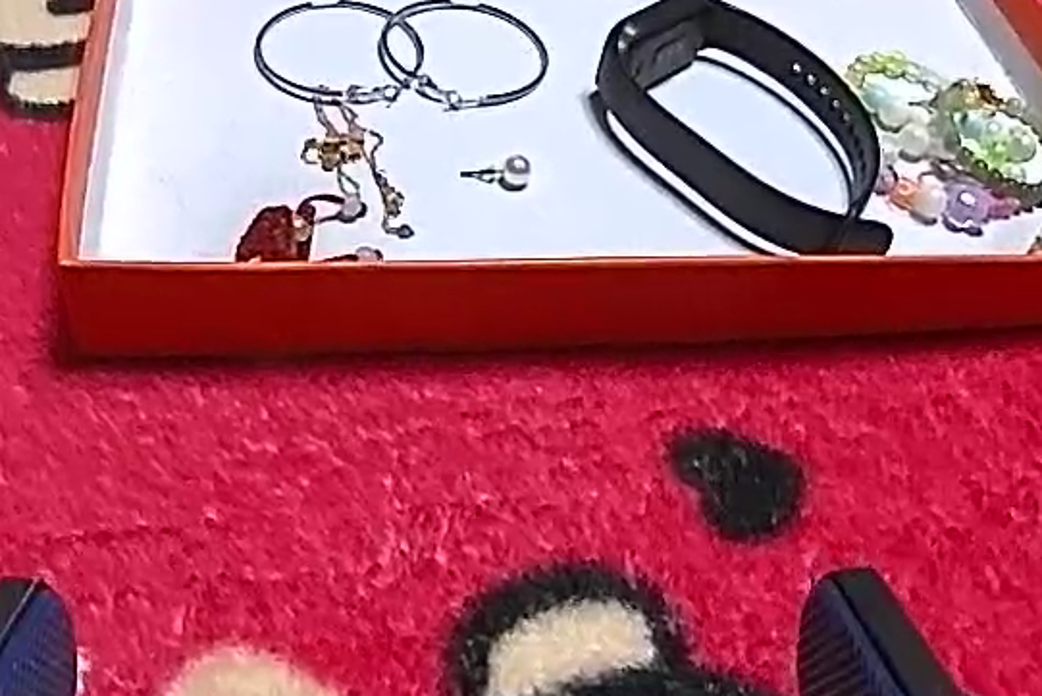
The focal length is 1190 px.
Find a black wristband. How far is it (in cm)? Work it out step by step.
Location: (659, 39)
Edges: (619, 24), (891, 233)
Span in pixels = sqrt((891 - 619)^2 + (233 - 24)^2) = 343 px
Physical span: about 9.7 cm
Distance = focal length * physical span / span in pixels = 1190 * 9.7 / 343 = 33.7 cm
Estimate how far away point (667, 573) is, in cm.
23.5
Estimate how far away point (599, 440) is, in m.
0.260
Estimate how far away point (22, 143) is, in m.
0.315
